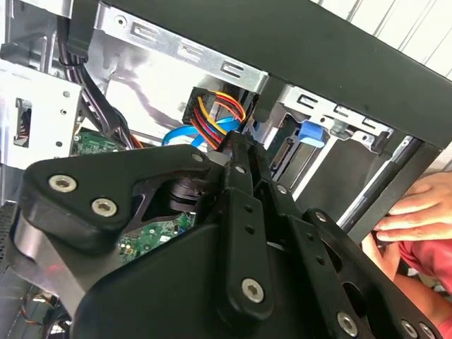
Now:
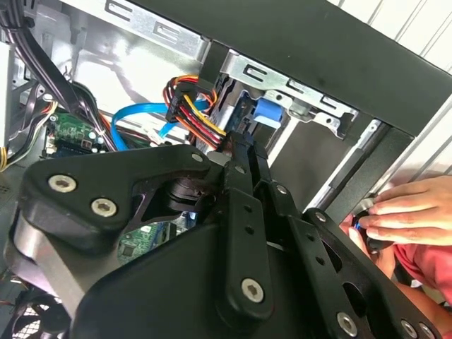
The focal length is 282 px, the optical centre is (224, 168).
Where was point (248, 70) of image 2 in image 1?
[302, 100]
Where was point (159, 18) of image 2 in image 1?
[226, 58]
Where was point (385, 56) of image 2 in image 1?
[422, 83]
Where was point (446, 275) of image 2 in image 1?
[444, 263]
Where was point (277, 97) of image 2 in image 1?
[321, 120]
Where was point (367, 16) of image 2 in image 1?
[375, 29]
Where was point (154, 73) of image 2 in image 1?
[174, 90]
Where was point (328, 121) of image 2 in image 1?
[364, 138]
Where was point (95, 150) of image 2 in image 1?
hidden
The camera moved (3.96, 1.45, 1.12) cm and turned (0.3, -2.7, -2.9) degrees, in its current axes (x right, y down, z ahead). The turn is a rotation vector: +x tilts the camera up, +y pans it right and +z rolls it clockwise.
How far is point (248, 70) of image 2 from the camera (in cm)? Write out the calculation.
In image 1: (302, 100)
Lens distortion: small
Without the rotation = (302, 100) rotated by (-0.3, 2.7, 2.9) degrees = (320, 105)
Shift in x = 320 - 248 = 72 px
Pixels from centre = 320 - 224 = 96 px
Depth = (focal length · move right - pixels from centre · move ahead) / shift = (282 · 3.96 - 96 · 1.12) / 72 = (1116.72 - 107.52) / 72 = 1009.2 / 72 = 14.0 cm
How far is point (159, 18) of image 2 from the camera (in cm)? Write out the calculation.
In image 1: (226, 58)
Lens distortion: small
Without the rotation = (226, 58) rotated by (-0.3, 2.7, 2.9) degrees = (245, 60)
Shift in x = 245 - 159 = 86 px
Pixels from centre = 245 - 224 = 21 px
Depth = (focal length · move right - pixels from centre · move ahead) / shift = (282 · 3.96 - 21 · 1.12) / 86 = (1116.72 - 23.52) / 86 = 1093.2 / 86 = 12.7 cm
